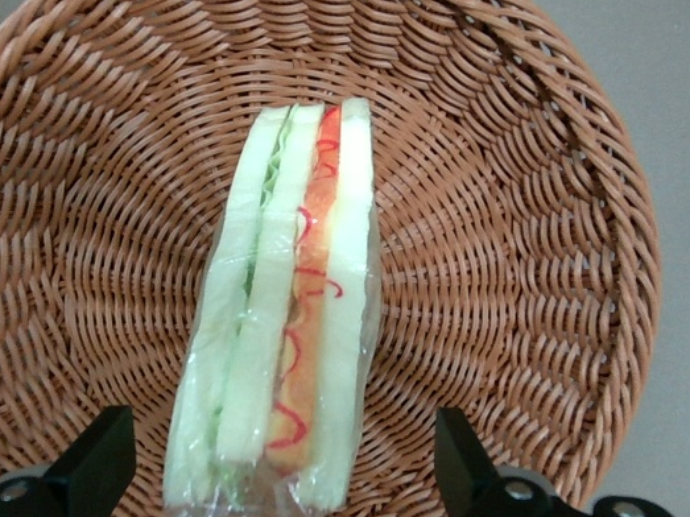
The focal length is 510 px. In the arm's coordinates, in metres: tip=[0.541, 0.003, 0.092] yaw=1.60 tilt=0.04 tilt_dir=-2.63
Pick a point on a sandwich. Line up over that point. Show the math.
Sandwich: at (282, 310)
Going straight down, the gripper lands at: (288, 414)
Offset right in the picture ~ 0.000 m
Offset up in the picture ~ 0.036 m
Picture right, in the arm's axes = (cos(yaw), sin(yaw)) = (cos(1.60), sin(1.60)) = (-0.029, 1.000)
Picture up, in the arm's axes = (-sin(yaw), cos(yaw)) = (-1.000, -0.029)
Move = offset right * picture right + offset up * picture up = 0.000 * (-0.029, 1.000) + 0.036 * (-1.000, -0.029) = (-0.036, -0.001) m
Goal = tip + move = (0.541, 0.003) + (-0.036, -0.001) = (0.505, 0.002) m
Length of the move = sqrt((-0.036)**2 + (-0.001)**2) = 0.036 m
Lined up already (within 0.02 m)? 0.036 >= 0.02, so no
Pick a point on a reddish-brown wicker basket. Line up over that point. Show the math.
Reddish-brown wicker basket: at (60, 190)
Going straight down, the gripper lands at: (288, 414)
Offset right in the picture ~ -0.110 m
Offset up in the picture ~ 0.071 m
Picture right, in the arm's axes = (cos(yaw), sin(yaw)) = (cos(1.60), sin(1.60)) = (-0.029, 1.000)
Picture up, in the arm's axes = (-sin(yaw), cos(yaw)) = (-1.000, -0.029)
Move = offset right * picture right + offset up * picture up = -0.110 * (-0.029, 1.000) + 0.071 * (-1.000, -0.029) = (-0.068, -0.112) m
Goal = tip + move = (0.541, 0.003) + (-0.068, -0.112) = (0.473, -0.109) m
Length of the move = sqrt((-0.068)**2 + (-0.112)**2) = 0.131 m
Lined up already (within 0.02 m)? 0.131 >= 0.02, so no
